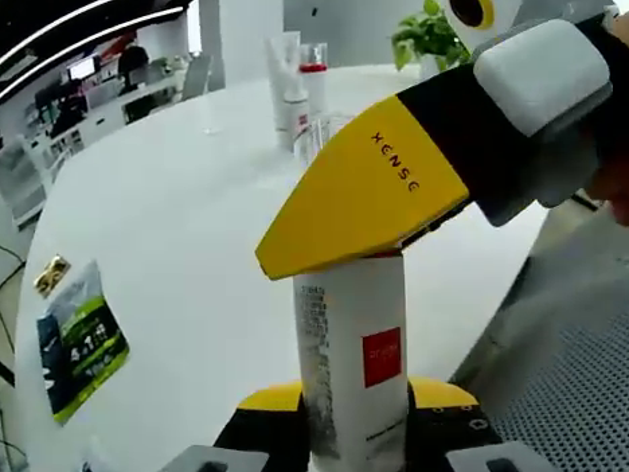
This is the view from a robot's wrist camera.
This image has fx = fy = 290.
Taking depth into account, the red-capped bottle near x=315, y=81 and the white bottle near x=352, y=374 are 41cm apart.
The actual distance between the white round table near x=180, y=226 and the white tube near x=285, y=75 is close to 25cm.
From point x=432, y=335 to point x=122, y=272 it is 30cm.
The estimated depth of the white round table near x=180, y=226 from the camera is 30cm.
